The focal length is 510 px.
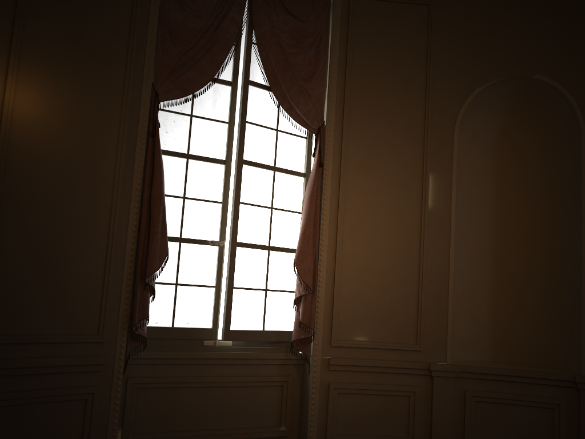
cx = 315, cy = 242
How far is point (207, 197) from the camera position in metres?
3.77

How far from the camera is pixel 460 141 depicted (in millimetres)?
4183

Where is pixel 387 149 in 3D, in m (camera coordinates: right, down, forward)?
(0.56, -0.74, 3.99)

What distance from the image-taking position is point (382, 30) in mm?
4085

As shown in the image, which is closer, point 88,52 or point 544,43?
point 88,52

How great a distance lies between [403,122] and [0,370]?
318 centimetres

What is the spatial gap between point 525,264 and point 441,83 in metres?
1.64

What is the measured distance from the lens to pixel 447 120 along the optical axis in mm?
4017

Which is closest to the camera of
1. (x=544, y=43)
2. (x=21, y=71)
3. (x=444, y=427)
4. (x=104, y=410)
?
(x=21, y=71)

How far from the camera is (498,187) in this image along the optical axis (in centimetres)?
434

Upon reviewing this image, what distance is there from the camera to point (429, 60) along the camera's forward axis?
406 centimetres

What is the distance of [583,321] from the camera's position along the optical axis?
143 inches

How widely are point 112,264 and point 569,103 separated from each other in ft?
11.5

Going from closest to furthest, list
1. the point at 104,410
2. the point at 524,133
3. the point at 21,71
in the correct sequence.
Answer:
the point at 21,71 < the point at 104,410 < the point at 524,133

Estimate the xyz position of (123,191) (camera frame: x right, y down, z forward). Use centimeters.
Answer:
(-124, -33, 325)

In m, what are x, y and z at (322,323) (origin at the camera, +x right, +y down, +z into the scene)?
(0.05, 0.60, 3.77)

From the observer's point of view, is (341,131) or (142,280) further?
(341,131)

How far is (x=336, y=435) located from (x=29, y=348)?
212 centimetres

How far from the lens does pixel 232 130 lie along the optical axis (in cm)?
387

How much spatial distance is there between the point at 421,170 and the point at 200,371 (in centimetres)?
226

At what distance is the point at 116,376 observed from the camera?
317 centimetres

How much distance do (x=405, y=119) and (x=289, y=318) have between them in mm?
1815

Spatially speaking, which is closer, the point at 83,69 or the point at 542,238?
the point at 83,69
